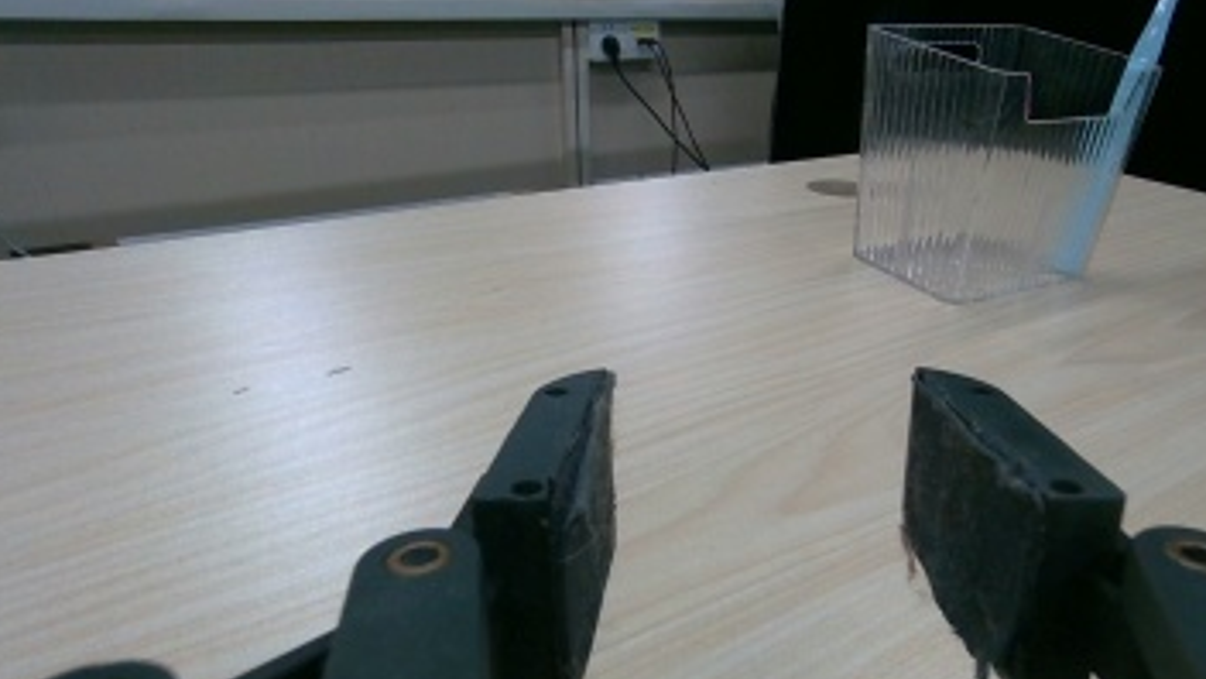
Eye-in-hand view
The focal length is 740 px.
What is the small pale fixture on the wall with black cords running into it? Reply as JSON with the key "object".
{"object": "power outlet"}

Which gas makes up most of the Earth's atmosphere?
Nitrogen

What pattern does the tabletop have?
Light wood grain

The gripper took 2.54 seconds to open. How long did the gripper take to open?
2.54 seconds

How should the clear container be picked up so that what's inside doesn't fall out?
Grip gently and keep upright

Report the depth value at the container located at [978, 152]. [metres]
0.313 m

